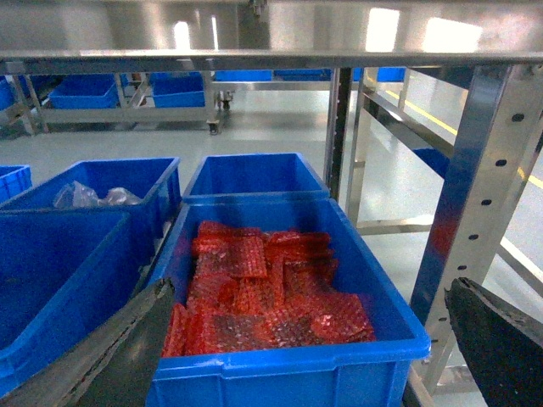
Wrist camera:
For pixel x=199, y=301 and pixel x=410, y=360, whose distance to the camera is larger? Pixel x=199, y=301
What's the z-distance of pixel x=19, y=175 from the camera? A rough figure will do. Approximately 44 inches
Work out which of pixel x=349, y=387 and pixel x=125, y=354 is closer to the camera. Pixel x=125, y=354
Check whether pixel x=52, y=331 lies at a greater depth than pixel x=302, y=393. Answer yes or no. Yes
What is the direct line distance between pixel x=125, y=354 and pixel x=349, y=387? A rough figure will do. Approximately 15 inches
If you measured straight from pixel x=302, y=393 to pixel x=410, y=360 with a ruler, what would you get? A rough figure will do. Approximately 5 inches
